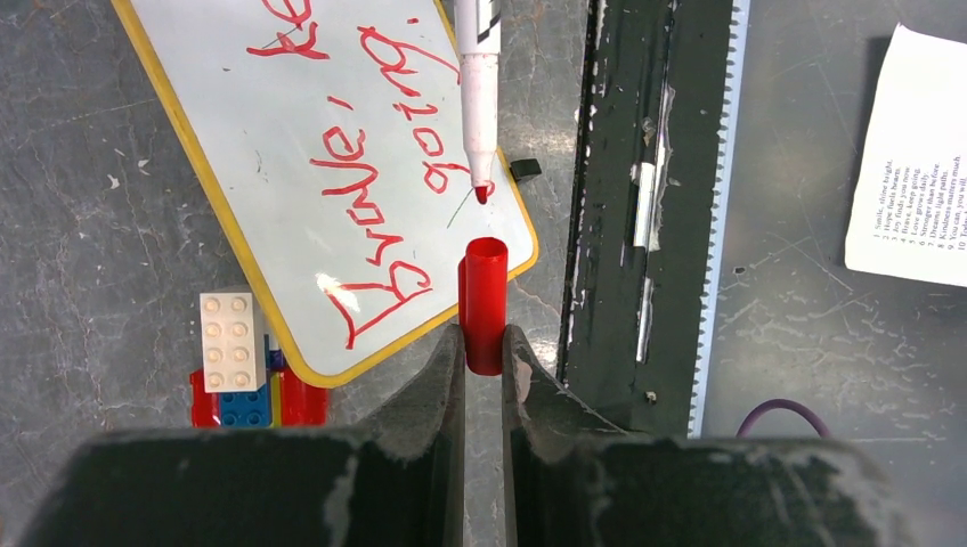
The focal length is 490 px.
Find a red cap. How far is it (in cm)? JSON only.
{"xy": [484, 299], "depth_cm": 13.1}
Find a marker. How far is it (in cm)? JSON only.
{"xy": [477, 103], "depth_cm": 11.0}
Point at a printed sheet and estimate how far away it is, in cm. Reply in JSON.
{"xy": [913, 160], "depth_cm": 43.2}
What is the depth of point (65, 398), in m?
0.371
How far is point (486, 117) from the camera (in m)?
0.111
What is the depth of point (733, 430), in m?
0.435
